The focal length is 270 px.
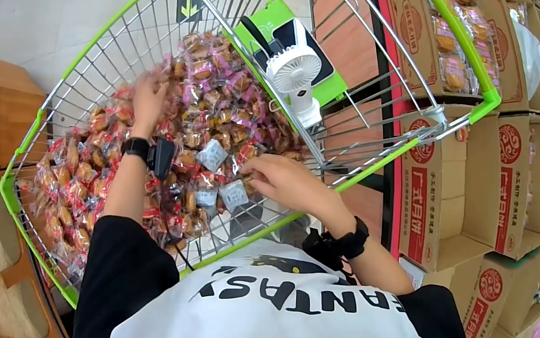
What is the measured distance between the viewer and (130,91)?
0.579 m

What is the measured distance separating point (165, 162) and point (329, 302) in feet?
1.145

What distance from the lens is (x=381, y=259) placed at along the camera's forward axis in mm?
330

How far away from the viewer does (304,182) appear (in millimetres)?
342

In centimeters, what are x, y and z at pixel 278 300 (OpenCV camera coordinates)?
(0.8, 11.8, 22.1)

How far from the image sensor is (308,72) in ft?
1.341

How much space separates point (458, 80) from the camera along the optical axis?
1.636 feet

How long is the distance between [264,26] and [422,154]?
0.465 m

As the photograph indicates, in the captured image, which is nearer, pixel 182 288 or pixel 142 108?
pixel 182 288

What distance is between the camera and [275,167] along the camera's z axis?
14.31 inches

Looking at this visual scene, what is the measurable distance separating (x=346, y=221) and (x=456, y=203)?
0.603 meters

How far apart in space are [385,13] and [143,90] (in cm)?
65.5

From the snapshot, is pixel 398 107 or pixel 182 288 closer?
pixel 182 288

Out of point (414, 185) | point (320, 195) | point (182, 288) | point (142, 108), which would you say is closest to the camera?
point (182, 288)

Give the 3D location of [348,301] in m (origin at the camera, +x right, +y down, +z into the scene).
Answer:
(0.077, 0.129, 0.231)

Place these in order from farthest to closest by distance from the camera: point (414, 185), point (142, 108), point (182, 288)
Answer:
point (414, 185)
point (142, 108)
point (182, 288)

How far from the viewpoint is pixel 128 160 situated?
394 mm

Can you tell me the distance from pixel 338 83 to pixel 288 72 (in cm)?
20.5

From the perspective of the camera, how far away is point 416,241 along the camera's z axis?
588 millimetres

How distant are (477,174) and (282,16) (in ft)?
2.255

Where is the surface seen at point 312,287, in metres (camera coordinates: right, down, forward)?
(0.044, 0.123, 0.256)

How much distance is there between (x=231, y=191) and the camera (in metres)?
0.655
